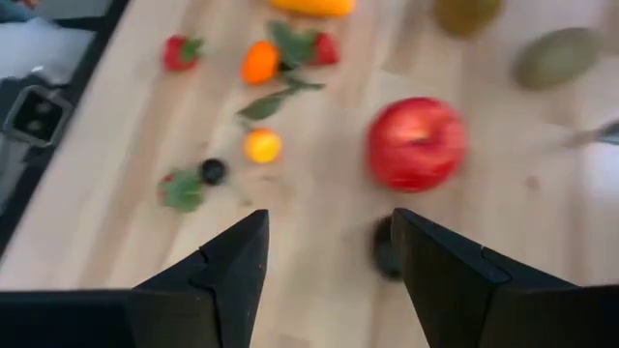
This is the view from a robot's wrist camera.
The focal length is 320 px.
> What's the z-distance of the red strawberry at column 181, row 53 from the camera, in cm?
29.8cm
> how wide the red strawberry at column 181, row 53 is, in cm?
3.1cm
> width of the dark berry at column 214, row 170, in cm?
2.2cm
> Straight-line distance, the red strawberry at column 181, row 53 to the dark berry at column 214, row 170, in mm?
122mm
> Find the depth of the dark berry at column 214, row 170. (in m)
0.272m
